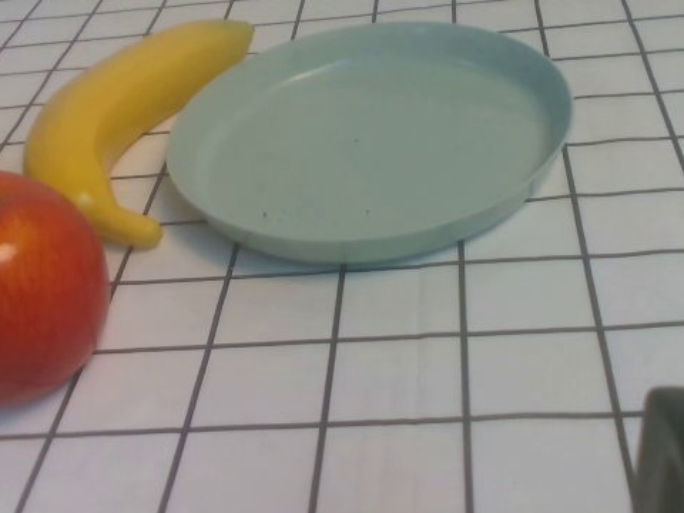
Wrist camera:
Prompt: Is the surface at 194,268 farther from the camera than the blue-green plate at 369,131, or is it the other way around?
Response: The blue-green plate at 369,131.

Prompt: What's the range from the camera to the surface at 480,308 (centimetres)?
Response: About 32.0 centimetres.

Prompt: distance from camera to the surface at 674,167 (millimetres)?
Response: About 368 millimetres.

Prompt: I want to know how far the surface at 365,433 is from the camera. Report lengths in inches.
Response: About 11.1 inches.

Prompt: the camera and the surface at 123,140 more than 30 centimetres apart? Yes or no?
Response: Yes.

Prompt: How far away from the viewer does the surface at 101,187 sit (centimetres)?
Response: About 38.2 centimetres.

